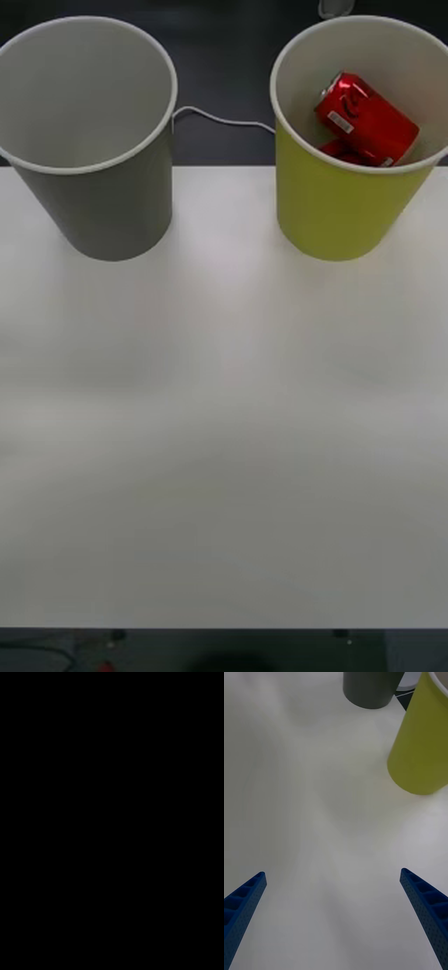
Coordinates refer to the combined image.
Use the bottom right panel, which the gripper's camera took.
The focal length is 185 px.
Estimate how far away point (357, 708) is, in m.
0.54
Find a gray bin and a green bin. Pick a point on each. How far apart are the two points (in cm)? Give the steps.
Gray bin: pixel (370, 691), depth ≈ 49.1 cm
Green bin: pixel (420, 751), depth ≈ 33.8 cm
Gap across the image ≈ 23.1 cm
Depth gap = 49.1 - 33.8 = 15.3 cm
Straight-line distance = √(gap across the image² + depth gap²) = √(23.1² + 15.3²) = 27.7 cm
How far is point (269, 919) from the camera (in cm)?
31.8
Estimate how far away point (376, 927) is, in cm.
33.8
